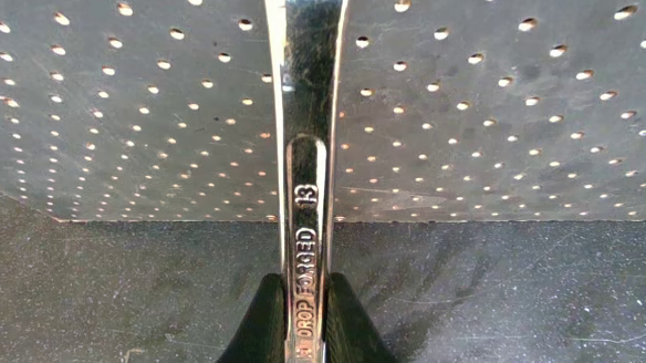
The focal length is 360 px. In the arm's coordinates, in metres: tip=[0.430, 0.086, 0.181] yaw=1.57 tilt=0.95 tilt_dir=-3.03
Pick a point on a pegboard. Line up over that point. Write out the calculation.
Pegboard: pixel (502, 96)
Going straight down, the gripper lands at: (344, 330)
Gap right in the image ≈ 0.075 m
Gap up in the image ≈ 0.080 m
Image right, in the arm's axes = (cos(yaw), sin(yaw)) = (cos(1.57), sin(1.57)) = (0.001, 1.000)
Image up, in the arm's axes = (-sin(yaw), cos(yaw)) = (-1.000, 0.001)
Move = gap right × image right + gap up × image up = 0.075 × (0.001, 1.000) + 0.080 × (-1.000, 0.001) = (-0.080, 0.075) m
Target = tip + move = (0.430, 0.086) + (-0.080, 0.075) = (0.350, 0.161) m
Distance to move = √((-0.080)² + 0.075²) = 0.110 m
Lined up before the move (within 0.02 m)? 0.110 ≥ 0.02, so no
